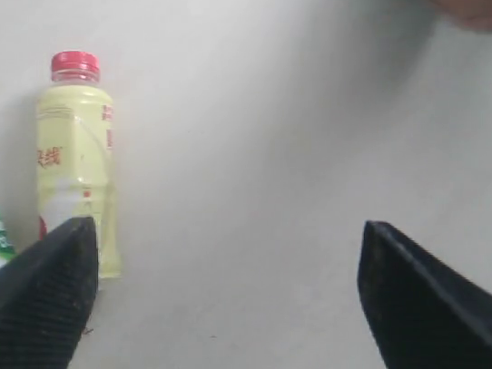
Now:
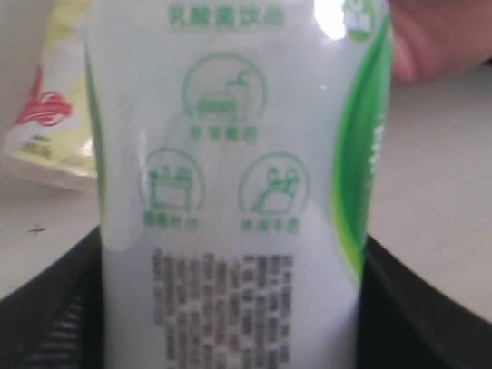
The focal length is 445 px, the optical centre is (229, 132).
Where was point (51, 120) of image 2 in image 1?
hidden
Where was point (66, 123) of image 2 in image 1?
hidden
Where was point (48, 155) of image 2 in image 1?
hidden
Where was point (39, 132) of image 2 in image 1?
hidden
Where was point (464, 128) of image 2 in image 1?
[339, 146]
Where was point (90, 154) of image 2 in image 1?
hidden
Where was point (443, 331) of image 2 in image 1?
on the gripper
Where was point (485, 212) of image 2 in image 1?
[376, 196]
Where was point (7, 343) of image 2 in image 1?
on the gripper
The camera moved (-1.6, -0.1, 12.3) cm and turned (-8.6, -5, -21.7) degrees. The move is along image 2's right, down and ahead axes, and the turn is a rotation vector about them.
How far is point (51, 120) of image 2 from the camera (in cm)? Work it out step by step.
Same point in image 1: hidden, so can't triangulate
Depth by eye ≈ 22.6 cm
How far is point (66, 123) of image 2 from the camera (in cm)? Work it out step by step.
Same point in image 1: hidden, so can't triangulate
Depth by eye ≈ 22.6 cm
